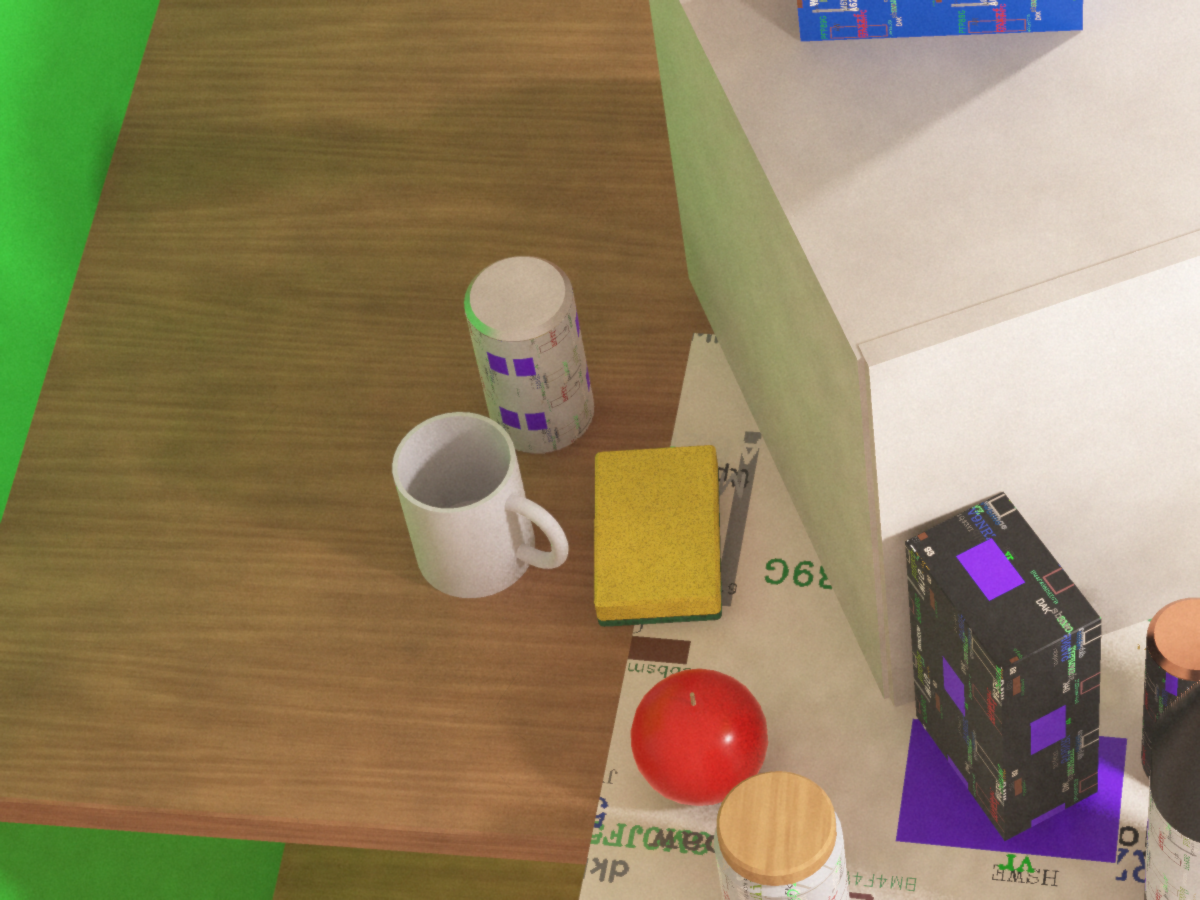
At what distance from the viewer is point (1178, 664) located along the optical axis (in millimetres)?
1707

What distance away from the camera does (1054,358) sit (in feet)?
5.421

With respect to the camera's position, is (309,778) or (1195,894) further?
(309,778)

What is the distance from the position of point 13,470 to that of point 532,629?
0.364m

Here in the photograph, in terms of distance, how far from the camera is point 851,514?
69.87 inches

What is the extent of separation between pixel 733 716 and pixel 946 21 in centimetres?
40.3

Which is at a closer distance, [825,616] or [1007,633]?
[1007,633]

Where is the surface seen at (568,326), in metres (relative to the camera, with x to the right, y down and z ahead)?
(-0.019, -0.074, 1.927)

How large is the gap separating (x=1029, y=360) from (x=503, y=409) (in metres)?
0.432

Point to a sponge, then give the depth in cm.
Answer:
(657, 536), 192.8 cm

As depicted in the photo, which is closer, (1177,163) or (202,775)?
(1177,163)

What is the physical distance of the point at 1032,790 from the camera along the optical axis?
1777mm

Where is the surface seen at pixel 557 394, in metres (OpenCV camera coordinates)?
(-0.026, -0.034, 1.960)

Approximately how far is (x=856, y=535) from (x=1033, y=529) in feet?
0.320

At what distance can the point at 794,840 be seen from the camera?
5.585ft

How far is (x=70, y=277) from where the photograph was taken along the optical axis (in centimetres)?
212.8

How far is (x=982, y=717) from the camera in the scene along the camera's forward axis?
1.733 meters

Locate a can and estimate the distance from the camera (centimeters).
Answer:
[530, 352], 192.0 centimeters

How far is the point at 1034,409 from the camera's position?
1682mm
